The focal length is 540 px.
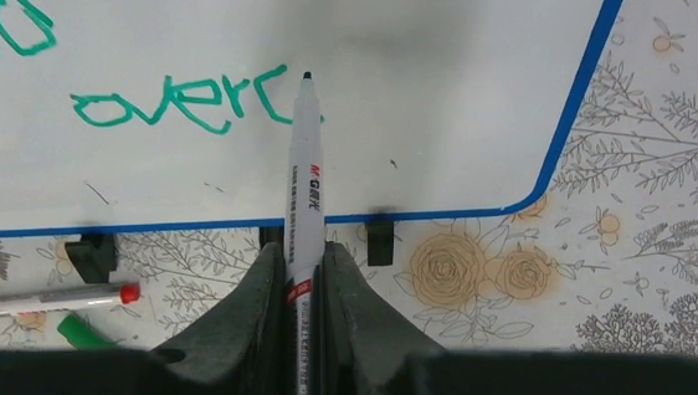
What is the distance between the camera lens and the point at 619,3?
0.175 m

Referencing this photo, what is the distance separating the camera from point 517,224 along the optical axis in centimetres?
29.6

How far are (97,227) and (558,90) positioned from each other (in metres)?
0.226

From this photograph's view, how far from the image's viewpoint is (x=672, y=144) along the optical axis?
0.294 meters

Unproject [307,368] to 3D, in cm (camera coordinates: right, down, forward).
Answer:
(-0.8, 3.3, 10.3)

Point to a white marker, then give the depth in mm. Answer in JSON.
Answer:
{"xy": [306, 172], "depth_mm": 145}

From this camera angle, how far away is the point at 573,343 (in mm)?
301

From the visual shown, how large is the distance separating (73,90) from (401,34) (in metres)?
0.125

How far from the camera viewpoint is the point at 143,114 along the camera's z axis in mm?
208

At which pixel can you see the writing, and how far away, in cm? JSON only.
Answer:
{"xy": [179, 107], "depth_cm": 20.6}

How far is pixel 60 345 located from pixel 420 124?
23.9 cm

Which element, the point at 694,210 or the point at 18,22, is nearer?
the point at 18,22

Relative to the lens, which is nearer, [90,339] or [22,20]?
[22,20]

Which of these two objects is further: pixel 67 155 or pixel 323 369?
pixel 67 155

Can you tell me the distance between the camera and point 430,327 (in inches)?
11.78

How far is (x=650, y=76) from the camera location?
11.48 inches

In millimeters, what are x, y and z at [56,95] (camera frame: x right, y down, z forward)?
(-114, -40, 199)

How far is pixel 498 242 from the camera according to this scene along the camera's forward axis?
29.6 cm

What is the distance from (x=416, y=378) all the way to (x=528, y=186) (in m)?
0.239
